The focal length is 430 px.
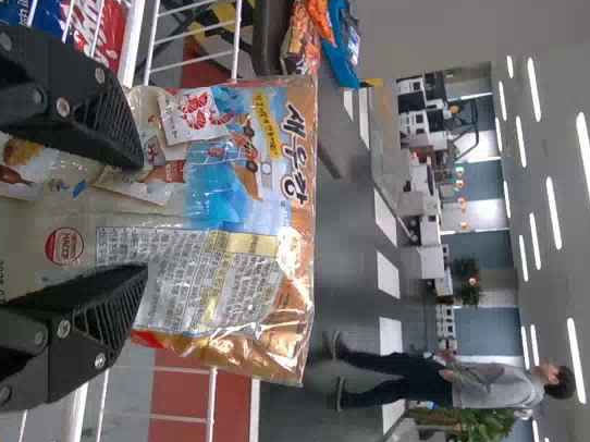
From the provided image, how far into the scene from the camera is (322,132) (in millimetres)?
1392

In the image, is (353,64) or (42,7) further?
(353,64)

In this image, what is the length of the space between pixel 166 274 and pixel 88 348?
0.116 feet

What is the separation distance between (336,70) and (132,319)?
5.122ft

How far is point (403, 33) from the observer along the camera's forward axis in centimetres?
200.2

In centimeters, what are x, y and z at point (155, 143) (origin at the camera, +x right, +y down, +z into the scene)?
(-5.2, -2.9, 15.9)

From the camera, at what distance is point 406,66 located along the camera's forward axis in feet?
7.225

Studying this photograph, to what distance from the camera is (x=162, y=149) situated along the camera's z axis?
0.159 m

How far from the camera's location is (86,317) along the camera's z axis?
0.435 feet

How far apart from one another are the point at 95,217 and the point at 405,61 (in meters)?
2.266

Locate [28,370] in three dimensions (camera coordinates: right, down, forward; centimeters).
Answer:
(-6.9, 3.9, 11.0)

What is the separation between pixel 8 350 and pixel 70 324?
0.68 inches

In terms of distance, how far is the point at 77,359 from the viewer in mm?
128

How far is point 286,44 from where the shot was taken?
3.543 ft

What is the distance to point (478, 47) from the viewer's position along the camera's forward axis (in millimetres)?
2033

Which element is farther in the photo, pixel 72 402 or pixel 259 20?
pixel 259 20

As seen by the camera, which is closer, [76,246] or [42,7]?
[76,246]

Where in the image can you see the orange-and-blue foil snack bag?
(238, 189)
